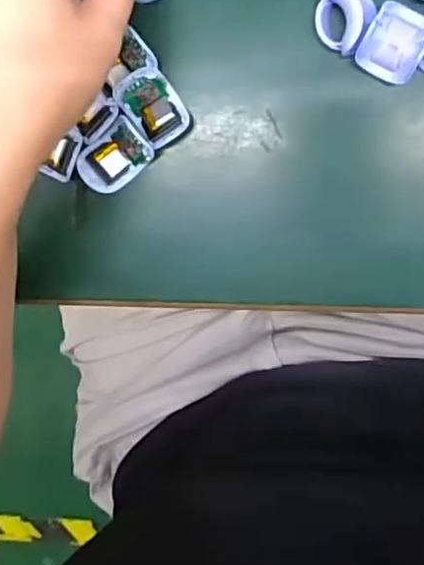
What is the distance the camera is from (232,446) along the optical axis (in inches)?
19.09

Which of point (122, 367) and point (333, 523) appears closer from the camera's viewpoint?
point (333, 523)

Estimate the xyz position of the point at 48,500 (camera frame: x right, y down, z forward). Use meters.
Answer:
(-0.315, 0.412, 1.302)

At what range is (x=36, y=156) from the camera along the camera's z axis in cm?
26.5

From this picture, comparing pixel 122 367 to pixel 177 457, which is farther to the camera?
pixel 122 367

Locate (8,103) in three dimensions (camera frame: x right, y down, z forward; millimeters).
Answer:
(-83, -73, 247)

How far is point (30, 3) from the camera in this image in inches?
9.30

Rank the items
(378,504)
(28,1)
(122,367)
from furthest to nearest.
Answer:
(122,367) → (378,504) → (28,1)

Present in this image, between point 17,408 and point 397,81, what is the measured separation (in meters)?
1.134

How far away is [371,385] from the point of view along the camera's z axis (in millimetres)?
467

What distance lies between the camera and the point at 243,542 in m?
0.469

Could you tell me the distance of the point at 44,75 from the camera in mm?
249

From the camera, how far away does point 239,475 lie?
48.1 cm

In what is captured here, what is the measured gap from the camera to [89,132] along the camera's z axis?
0.348m

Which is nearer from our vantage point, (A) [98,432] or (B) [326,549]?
(B) [326,549]

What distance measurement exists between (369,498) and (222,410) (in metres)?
0.118

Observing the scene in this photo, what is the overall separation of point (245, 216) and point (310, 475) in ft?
1.298

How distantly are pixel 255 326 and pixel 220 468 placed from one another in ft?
0.369

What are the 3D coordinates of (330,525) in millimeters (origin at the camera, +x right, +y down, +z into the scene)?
(82, 164, 460)

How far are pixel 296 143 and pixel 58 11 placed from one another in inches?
20.83

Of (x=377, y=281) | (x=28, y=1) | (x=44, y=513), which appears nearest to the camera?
(x=28, y=1)

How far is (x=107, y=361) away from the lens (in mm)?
571

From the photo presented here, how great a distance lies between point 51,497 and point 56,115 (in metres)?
1.173
